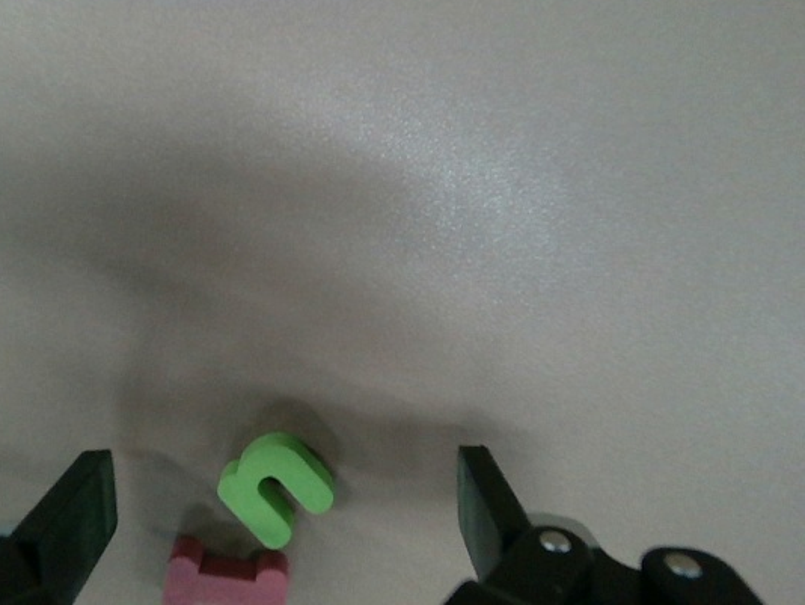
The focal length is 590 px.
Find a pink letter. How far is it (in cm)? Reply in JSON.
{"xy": [229, 578], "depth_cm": 14.9}
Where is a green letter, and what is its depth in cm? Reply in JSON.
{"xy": [275, 488], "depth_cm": 15.1}
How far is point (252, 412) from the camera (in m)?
0.150
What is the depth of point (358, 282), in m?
0.147
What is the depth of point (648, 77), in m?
0.143
